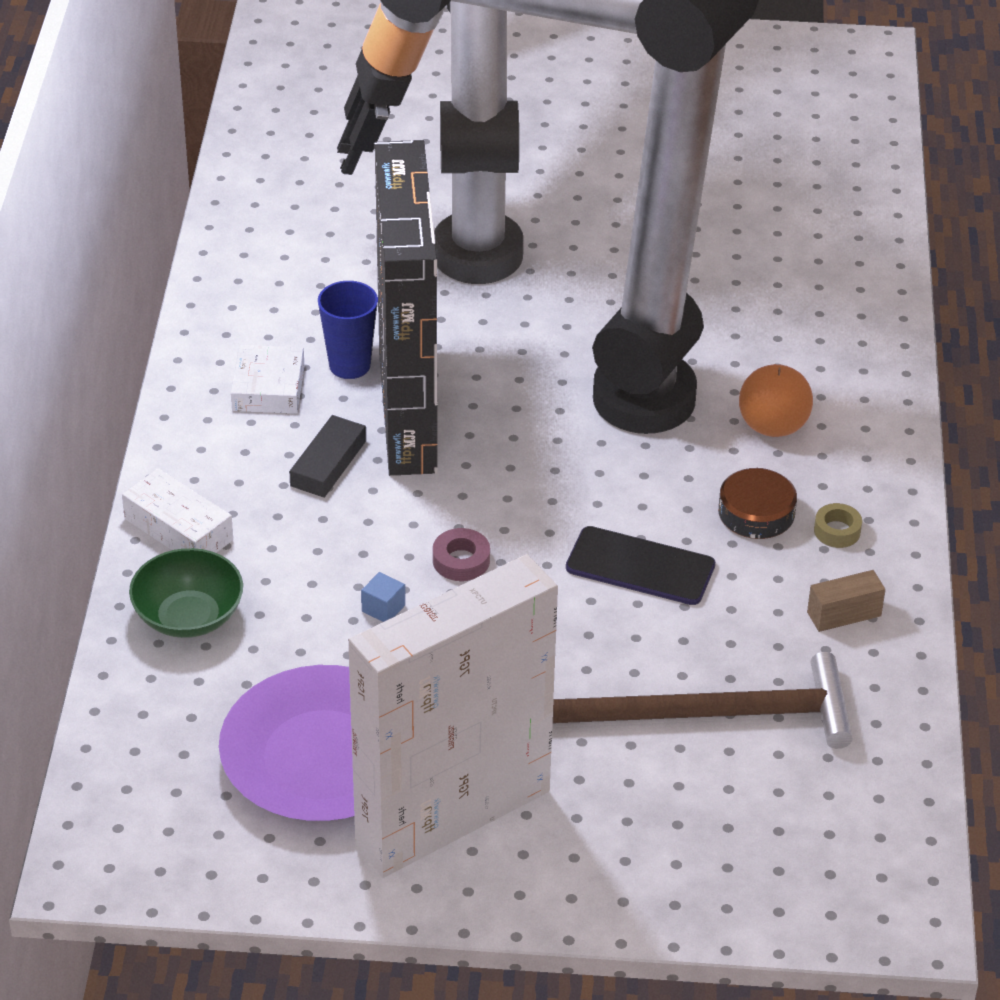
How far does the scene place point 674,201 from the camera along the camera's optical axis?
293.4 centimetres

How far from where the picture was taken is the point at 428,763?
8.560ft

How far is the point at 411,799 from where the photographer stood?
262.9 centimetres

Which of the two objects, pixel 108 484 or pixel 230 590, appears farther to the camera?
pixel 108 484

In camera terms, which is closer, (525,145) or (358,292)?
(358,292)

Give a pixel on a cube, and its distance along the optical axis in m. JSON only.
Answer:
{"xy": [383, 597], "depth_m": 2.908}

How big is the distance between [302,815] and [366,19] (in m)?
1.408

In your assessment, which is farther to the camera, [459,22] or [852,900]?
[459,22]

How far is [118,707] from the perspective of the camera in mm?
2837

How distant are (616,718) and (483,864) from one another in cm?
22.6

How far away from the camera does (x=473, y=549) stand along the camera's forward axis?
299.8 centimetres

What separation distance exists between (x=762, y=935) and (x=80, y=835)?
674mm

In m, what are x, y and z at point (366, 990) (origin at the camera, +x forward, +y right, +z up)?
(3.585, -0.173, -0.637)

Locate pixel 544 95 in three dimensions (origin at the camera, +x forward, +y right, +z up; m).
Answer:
(3.618, 0.058, 0.530)

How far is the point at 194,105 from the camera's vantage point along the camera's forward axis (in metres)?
4.444

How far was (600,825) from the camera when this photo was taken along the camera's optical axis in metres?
2.734

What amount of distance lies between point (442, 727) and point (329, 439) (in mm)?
599

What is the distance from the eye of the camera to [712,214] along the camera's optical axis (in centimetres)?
344.1

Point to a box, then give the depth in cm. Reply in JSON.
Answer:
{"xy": [407, 306], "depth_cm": 292.2}
